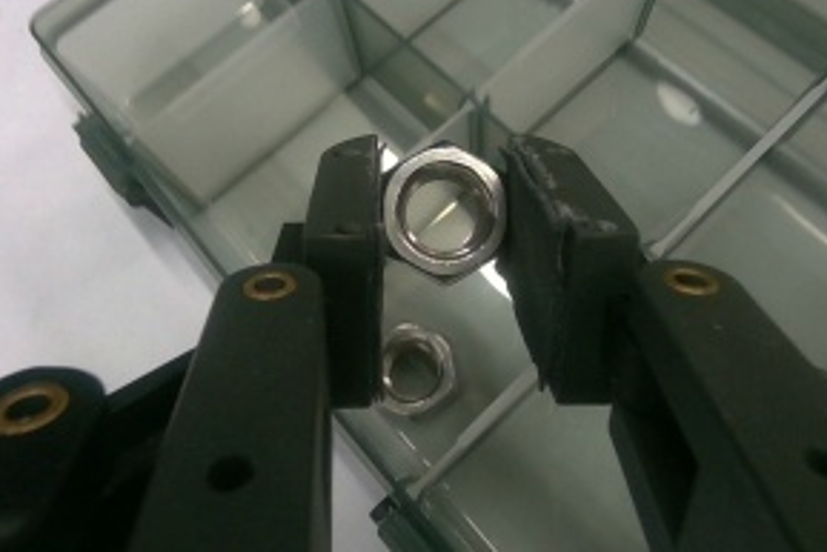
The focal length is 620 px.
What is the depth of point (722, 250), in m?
0.156
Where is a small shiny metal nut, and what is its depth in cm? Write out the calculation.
Pixel: (444, 164)
Endpoints: (389, 180), (498, 242)
Apparent span = sqrt((498 - 389)^2 + (242 - 180)^2) = 125 px
Real span: about 2.0 cm
Depth = focal length * real span / apparent span = 620 * 2.0 / 125 = 9.9 cm
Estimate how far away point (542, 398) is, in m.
0.149
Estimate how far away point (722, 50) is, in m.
0.175
